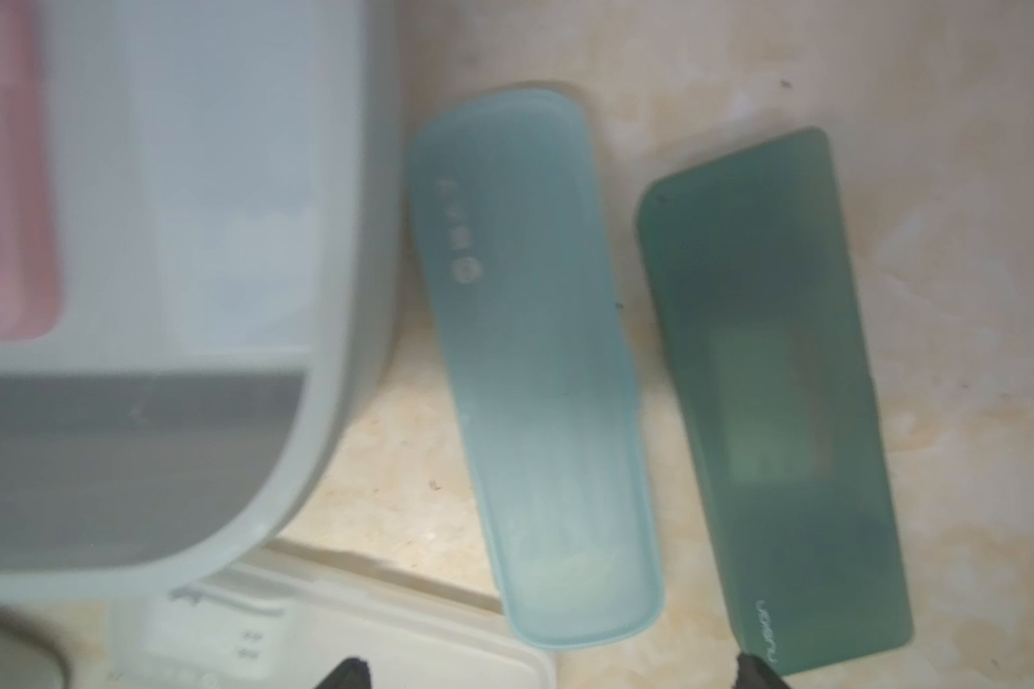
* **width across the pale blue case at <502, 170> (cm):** 7.4
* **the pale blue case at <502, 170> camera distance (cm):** 16.9
